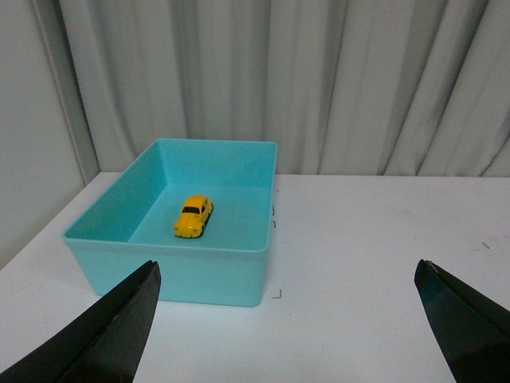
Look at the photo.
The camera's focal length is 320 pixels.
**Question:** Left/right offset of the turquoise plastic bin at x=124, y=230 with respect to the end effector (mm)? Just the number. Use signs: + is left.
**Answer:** 206

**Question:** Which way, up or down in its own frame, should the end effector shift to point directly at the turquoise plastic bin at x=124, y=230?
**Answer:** down

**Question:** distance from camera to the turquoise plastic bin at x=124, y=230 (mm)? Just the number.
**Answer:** 483

